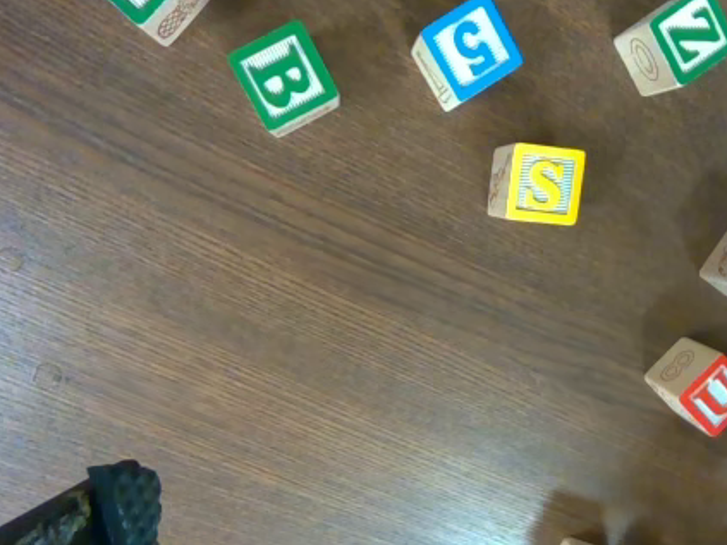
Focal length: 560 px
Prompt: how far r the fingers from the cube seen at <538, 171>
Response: 158 mm

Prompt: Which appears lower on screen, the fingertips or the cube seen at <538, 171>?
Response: the fingertips

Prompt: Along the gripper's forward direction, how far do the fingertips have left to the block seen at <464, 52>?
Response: 158 mm

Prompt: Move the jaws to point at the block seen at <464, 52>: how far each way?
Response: 12 mm right / 61 mm up

